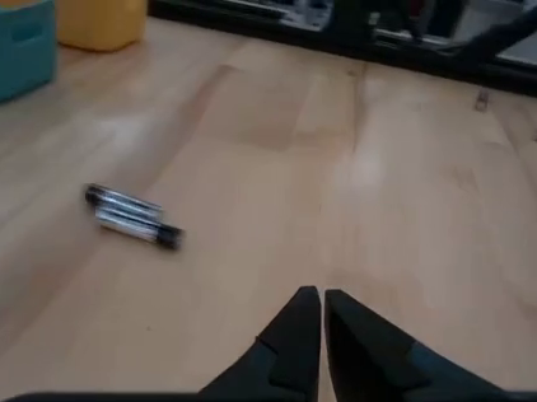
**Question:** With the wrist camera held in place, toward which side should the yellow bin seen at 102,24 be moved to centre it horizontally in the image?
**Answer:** Right

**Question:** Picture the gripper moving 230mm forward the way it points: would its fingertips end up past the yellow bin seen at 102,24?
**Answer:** No

